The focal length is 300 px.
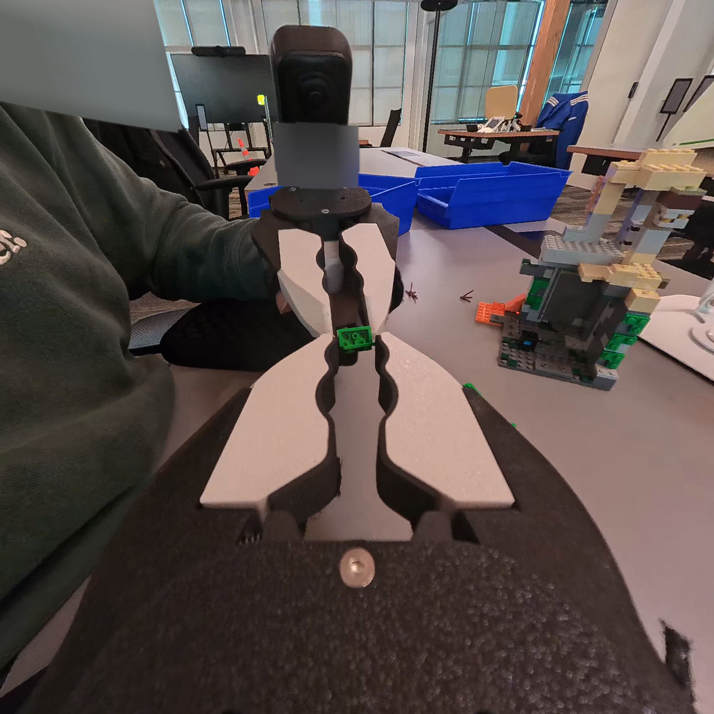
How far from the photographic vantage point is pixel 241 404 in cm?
8.8

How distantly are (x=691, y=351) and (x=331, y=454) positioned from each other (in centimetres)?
43.4

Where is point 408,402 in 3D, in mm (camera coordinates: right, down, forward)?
(15, 13, 89)

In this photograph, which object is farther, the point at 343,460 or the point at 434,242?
the point at 434,242

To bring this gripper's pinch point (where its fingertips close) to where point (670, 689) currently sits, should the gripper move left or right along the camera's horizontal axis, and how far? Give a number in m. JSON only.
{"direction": "right", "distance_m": 0.043}

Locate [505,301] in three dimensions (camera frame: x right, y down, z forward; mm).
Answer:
(207, -77, 418)

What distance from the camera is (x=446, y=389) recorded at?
9.4 centimetres

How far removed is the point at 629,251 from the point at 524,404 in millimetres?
172

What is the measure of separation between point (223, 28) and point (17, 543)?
7.497 m

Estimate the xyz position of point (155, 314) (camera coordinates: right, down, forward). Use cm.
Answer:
(-32.8, -7.0, 48.7)

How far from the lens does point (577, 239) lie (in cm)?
31.4

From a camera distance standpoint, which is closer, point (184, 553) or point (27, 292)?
point (184, 553)

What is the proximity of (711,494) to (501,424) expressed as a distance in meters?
0.244

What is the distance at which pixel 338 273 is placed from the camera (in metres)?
0.222

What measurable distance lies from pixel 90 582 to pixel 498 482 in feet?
0.261

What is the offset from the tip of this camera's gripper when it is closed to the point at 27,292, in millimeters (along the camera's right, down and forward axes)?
(-192, -29, 30)

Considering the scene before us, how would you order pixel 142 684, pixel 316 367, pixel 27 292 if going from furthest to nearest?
pixel 27 292 > pixel 316 367 > pixel 142 684

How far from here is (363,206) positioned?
0.684 feet

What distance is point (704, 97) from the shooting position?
324mm

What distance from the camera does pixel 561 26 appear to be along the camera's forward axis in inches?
127.42

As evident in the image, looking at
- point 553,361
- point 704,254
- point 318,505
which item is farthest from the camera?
point 704,254

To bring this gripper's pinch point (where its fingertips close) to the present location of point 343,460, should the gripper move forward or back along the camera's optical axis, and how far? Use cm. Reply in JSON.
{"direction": "forward", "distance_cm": 8.3}

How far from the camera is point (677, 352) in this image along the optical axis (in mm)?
315

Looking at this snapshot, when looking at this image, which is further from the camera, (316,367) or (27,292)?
(27,292)

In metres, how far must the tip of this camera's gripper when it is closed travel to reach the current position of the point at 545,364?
0.243

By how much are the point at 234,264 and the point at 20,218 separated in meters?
0.162

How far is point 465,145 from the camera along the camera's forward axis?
3266 mm
